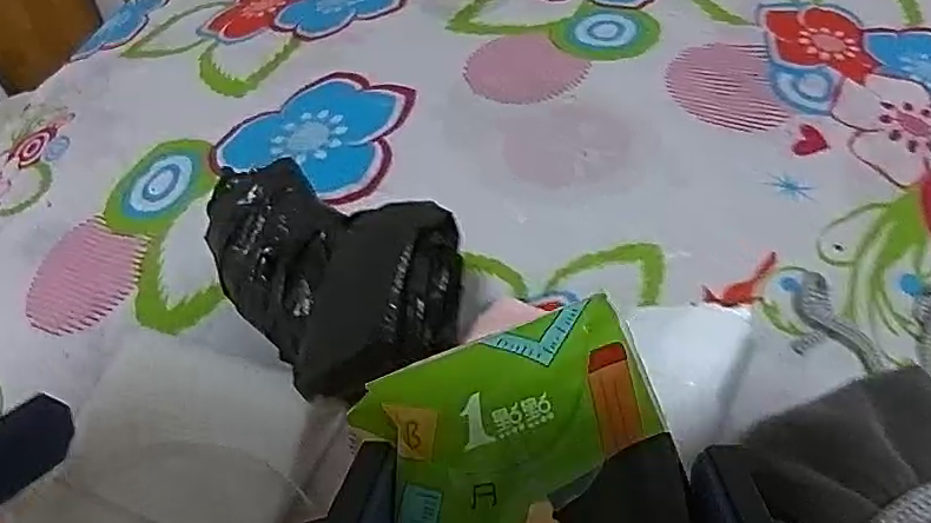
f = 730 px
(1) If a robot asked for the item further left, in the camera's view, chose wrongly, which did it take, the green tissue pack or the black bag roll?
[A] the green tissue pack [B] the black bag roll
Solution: A
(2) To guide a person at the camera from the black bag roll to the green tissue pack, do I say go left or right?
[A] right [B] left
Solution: A
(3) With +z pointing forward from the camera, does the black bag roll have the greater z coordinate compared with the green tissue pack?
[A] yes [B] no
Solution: A
